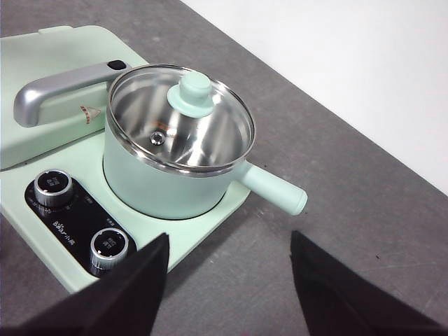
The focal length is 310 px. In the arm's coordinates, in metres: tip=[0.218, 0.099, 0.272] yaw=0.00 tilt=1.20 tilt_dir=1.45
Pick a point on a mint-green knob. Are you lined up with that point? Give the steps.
Mint-green knob: pixel (189, 97)
Where the gripper would land if lowered straight down: below the image
Error right in the image ≈ -0.021 m
Error up in the image ≈ 0.201 m
Image right, in the arm's axes = (cos(yaw), sin(yaw)) = (cos(0.00), sin(0.00)) = (1.000, 0.000)
Image up, in the arm's axes = (-sin(yaw), cos(yaw)) = (0.000, 1.000)
Move = error right * image right + error up * image up = -0.021 * (1.000, 0.000) + 0.201 * (0.000, 1.000) = (-0.021, 0.201) m
Goal = tip + move = (0.218, 0.099) + (-0.021, 0.201) = (0.197, 0.300) m
Length of the move = sqrt((-0.021)^2 + 0.201^2) = 0.202 m
Lined up (within 0.02 m)? 0.202 >= 0.02, so no
